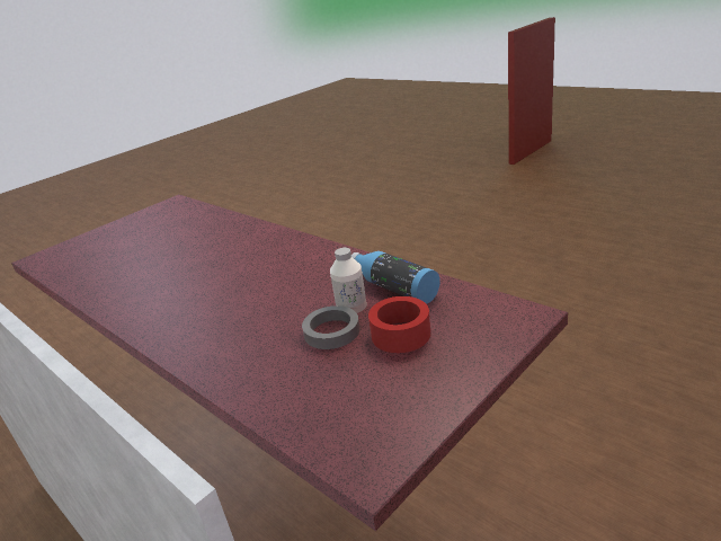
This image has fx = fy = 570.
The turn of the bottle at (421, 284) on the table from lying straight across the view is 47°.
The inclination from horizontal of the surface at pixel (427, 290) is 90°.
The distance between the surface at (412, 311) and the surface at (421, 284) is 6.5 cm.
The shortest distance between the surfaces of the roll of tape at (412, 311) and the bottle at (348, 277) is 6.3 cm.
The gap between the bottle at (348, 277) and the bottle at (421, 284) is 3.5 cm.
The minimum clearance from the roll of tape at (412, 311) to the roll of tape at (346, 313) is 2.5 cm.
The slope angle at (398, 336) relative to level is 89°.
